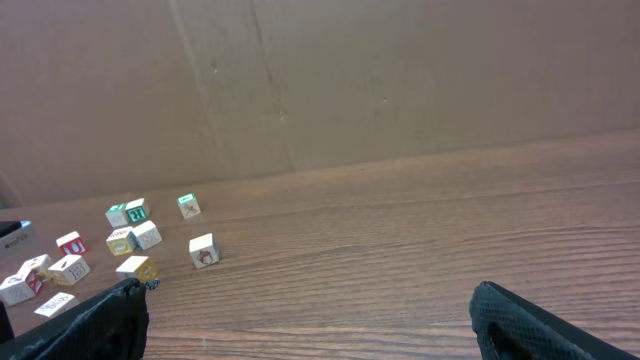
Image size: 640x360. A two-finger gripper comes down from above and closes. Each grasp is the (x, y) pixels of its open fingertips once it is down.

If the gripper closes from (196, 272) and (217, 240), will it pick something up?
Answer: Yes

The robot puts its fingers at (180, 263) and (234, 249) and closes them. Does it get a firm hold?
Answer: Yes

